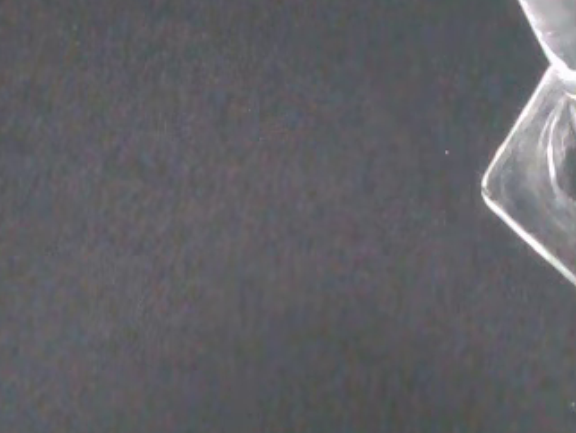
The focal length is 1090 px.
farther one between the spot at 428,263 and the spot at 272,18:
spot at 428,263
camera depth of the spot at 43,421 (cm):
32.9
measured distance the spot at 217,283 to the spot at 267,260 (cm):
1.6
